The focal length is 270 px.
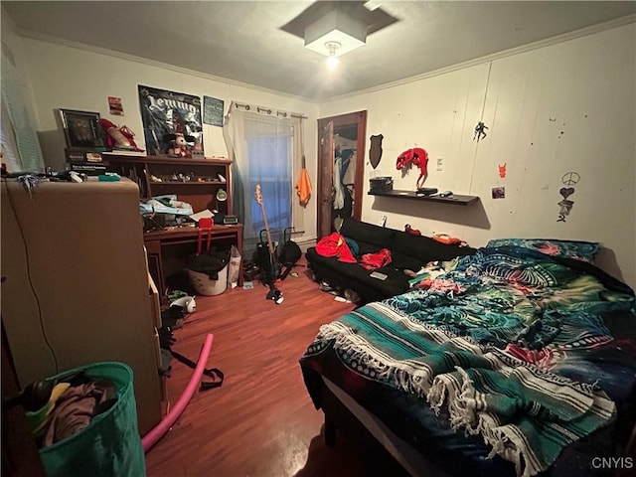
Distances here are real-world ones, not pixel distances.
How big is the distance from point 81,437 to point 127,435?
0.56ft

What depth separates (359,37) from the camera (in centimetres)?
189

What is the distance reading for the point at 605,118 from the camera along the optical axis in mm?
1914

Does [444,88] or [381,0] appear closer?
[381,0]

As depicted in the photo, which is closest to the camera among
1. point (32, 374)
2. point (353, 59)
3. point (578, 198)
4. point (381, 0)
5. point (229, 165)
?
point (32, 374)

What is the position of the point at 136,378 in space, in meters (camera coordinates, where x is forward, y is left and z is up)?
(1.32, 0.90, -0.69)

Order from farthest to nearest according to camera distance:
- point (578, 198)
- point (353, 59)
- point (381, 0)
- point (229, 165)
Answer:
point (229, 165) → point (353, 59) → point (578, 198) → point (381, 0)

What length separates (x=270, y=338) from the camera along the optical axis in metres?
2.24

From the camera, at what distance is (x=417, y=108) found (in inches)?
117

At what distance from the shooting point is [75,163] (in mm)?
2299

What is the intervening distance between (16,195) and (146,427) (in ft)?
4.07

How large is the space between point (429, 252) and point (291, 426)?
2046 mm

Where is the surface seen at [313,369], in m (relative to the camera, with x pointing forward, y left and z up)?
(1.31, 0.02, -0.64)

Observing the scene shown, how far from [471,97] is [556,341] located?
7.38ft

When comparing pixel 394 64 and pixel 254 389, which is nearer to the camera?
pixel 254 389

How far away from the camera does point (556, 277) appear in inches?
71.9

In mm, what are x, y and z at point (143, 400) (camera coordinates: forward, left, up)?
(1365, 896, -834)

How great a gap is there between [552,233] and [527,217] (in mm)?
217

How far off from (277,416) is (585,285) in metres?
2.13

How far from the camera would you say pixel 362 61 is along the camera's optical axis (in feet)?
8.41

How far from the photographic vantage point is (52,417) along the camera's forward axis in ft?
2.81

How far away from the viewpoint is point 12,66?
1.94 metres

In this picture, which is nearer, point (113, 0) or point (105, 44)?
point (113, 0)
